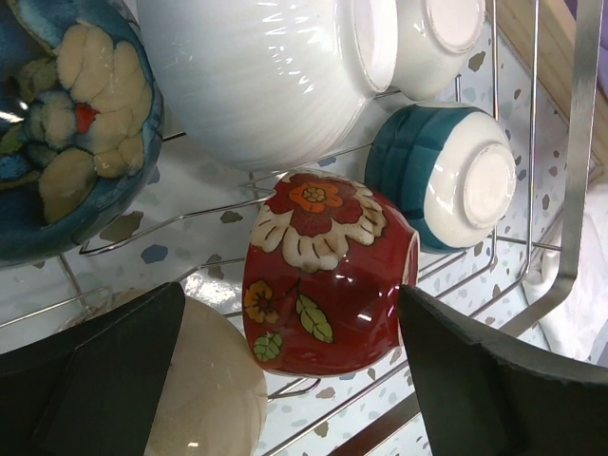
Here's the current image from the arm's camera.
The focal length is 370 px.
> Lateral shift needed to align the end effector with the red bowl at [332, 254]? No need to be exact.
2 cm to the right, approximately.
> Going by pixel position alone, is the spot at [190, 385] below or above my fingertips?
In the image, the spot at [190, 385] is below the fingertips.
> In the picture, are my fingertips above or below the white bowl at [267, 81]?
In the picture, the fingertips are below the white bowl at [267, 81].
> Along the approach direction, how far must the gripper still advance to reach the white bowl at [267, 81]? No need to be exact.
4 cm or so.
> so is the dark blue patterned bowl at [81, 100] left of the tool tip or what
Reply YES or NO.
YES
